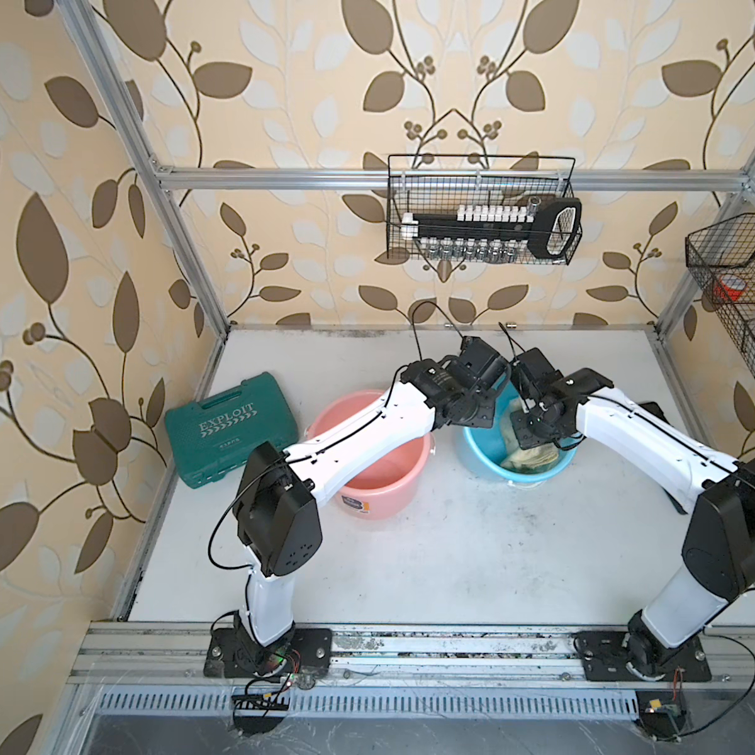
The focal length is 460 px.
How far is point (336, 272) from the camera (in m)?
1.130
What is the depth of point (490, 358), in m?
0.624
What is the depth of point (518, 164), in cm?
92.6
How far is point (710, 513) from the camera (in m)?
0.446
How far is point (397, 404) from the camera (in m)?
0.551
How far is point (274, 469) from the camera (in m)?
0.511
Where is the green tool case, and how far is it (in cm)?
(211, 437), 96.2 cm
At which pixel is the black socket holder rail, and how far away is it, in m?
(499, 233), 0.871 m
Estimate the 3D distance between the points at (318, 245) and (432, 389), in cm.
63.5
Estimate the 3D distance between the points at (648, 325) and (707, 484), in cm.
90.2
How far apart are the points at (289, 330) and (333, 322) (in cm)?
12.0
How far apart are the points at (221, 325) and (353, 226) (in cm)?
47.7
